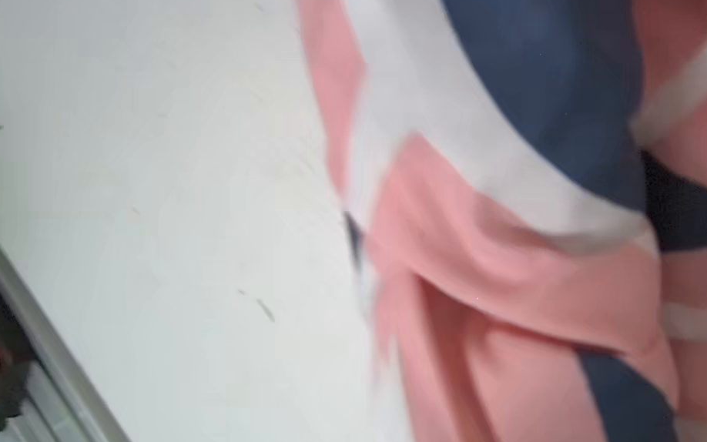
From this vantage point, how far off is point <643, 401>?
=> ~7.7 cm
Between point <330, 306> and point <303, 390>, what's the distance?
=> ~3.3 cm
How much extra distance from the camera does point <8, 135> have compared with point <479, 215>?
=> ~19.6 cm
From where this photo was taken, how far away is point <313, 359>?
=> ~17.5 cm
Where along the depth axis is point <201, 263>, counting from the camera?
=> ~20.4 cm
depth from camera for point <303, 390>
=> ~18.0 cm
